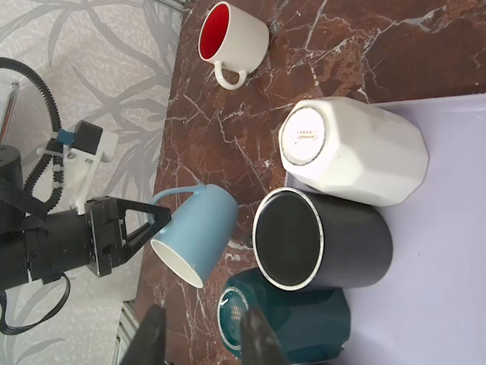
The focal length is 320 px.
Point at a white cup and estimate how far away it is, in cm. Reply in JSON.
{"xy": [234, 33], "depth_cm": 45.7}
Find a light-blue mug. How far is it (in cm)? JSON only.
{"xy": [190, 243], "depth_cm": 37.5}
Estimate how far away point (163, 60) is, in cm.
84.7
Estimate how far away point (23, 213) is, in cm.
29.4
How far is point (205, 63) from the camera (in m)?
0.661
